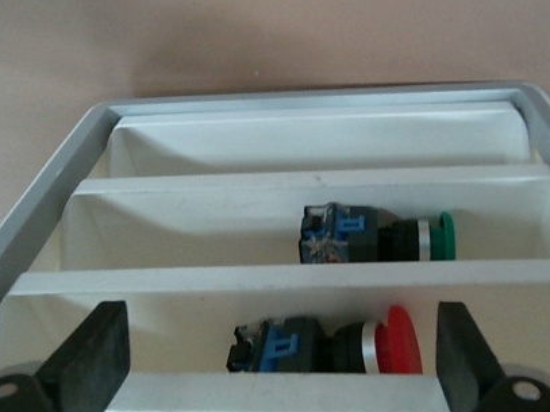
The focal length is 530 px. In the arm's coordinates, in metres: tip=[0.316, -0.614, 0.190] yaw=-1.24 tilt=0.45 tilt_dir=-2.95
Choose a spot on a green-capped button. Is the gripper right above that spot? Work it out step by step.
Green-capped button: pixel (375, 235)
Spot straight below the gripper: (318, 73)
Error right in the picture ~ 0.034 m
Error up in the picture ~ -0.040 m
Picture right, in the arm's axes = (cos(yaw), sin(yaw)) = (cos(-1.24), sin(-1.24)) = (0.325, -0.946)
Picture up, in the arm's axes = (-sin(yaw), cos(yaw)) = (0.946, 0.325)
Move = error right * picture right + error up * picture up = 0.034 * (0.325, -0.946) + (-0.040) * (0.946, 0.325) = (-0.027, -0.045) m
Target = tip + move = (0.316, -0.614) + (-0.027, -0.045) = (0.289, -0.659) m
Length of the move = sqrt((-0.027)**2 + (-0.045)**2) = 0.052 m
Lined up (within 0.02 m)? 0.052 >= 0.02, so no
